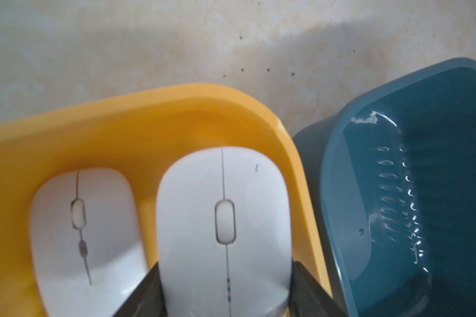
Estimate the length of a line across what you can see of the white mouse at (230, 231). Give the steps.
Real span ≈ 5.0 cm
Edges: (157, 235), (290, 229)
Apparent span = √((290 − 157)² + (235 − 229)²) = 133 px
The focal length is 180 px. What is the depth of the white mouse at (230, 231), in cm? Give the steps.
Distance from the camera = focal length × real span ÷ apparent span = 180 × 5.0 ÷ 133 = 6.8 cm
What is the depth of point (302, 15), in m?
0.157
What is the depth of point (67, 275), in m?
0.095
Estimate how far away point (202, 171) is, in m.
0.070
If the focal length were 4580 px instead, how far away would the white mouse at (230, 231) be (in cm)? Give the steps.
Distance from the camera = focal length × real span ÷ apparent span = 4580 × 5.0 ÷ 133 = 172.2 cm
